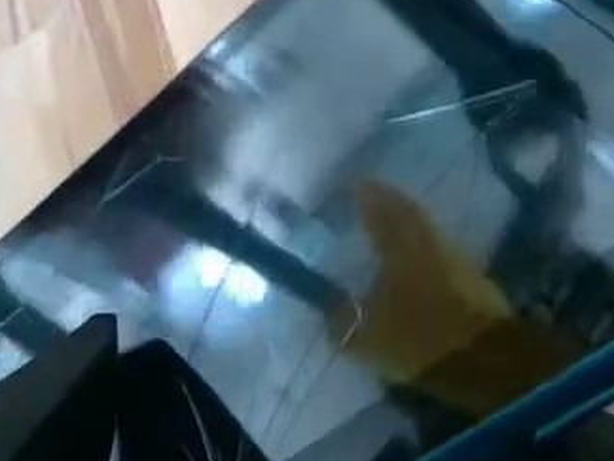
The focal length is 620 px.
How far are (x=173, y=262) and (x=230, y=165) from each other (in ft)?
0.067

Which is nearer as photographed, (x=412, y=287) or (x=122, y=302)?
(x=412, y=287)

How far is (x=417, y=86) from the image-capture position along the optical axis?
0.101m

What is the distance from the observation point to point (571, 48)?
9.3 centimetres

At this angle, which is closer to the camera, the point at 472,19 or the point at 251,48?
the point at 472,19

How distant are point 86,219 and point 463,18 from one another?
7.8cm

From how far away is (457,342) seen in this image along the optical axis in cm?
8.0

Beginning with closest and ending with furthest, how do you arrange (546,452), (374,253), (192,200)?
(546,452)
(374,253)
(192,200)

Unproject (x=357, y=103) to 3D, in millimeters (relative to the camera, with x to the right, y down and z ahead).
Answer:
(8, -21, 105)

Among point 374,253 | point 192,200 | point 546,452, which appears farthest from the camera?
point 192,200

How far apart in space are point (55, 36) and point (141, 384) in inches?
6.65

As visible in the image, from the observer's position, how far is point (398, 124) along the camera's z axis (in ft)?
0.327

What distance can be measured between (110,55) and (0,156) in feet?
0.168

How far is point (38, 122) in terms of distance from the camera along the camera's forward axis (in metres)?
0.199

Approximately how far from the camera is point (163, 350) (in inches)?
3.84

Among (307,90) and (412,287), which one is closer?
(412,287)

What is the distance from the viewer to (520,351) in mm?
76

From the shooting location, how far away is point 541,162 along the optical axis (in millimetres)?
87

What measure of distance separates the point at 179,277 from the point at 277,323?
0.022 meters

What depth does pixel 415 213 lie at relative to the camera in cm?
9.1

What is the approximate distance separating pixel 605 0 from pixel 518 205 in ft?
0.109

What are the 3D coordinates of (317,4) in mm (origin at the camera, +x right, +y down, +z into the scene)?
(2, -43, 122)

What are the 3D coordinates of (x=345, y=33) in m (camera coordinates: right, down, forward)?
(0.006, -0.035, 0.114)
